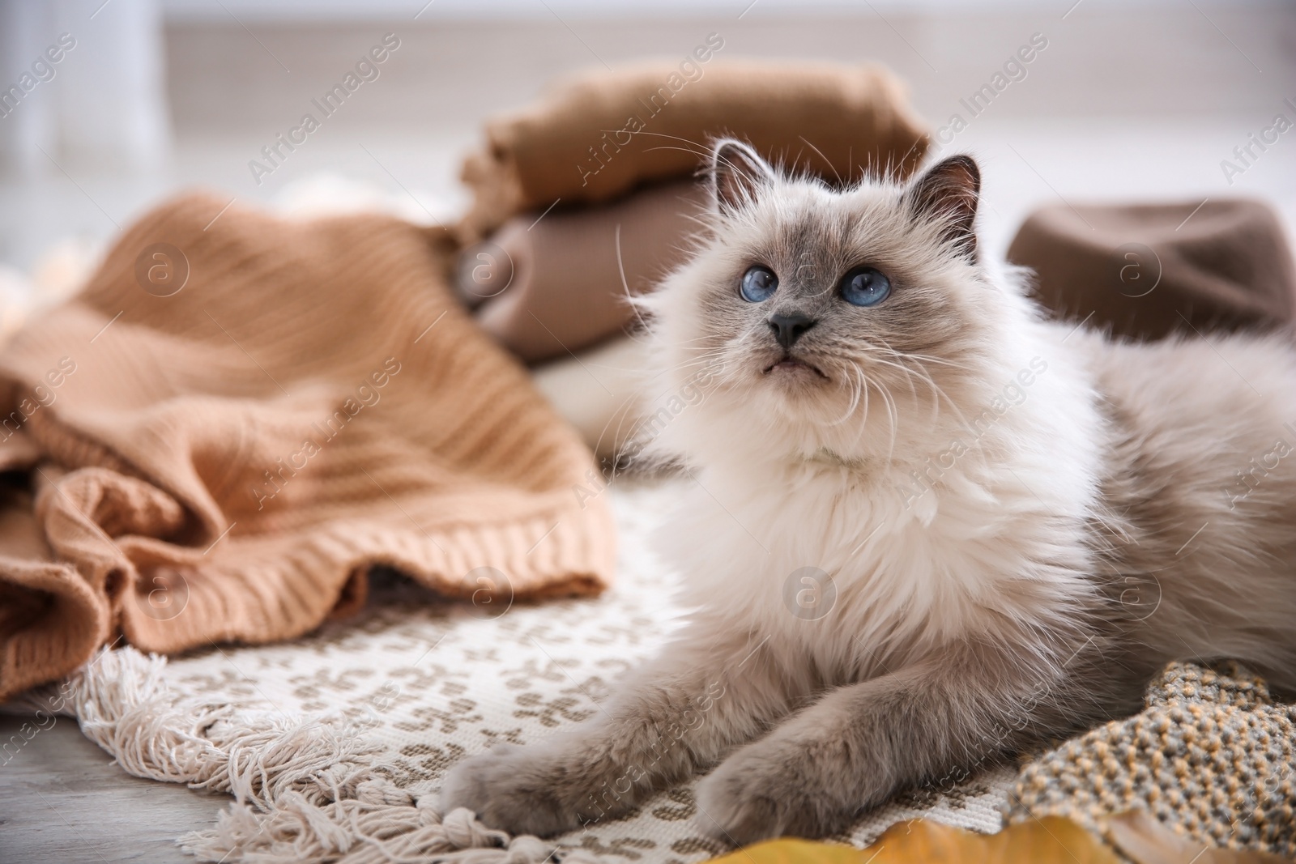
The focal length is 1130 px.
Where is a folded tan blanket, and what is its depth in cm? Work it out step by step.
Pixel: (678, 131)
Edge pixels: (464, 162), (907, 104)
Span in the image = √((907 − 464)² + (162 − 104)²) = 447 px
Physical span ≈ 31.0 cm
Depth = focal length × physical span / span in the image = 1130 × 31.0 / 447 = 78.4 cm
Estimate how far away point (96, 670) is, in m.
0.53
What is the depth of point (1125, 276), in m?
0.69
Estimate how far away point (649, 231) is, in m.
0.79
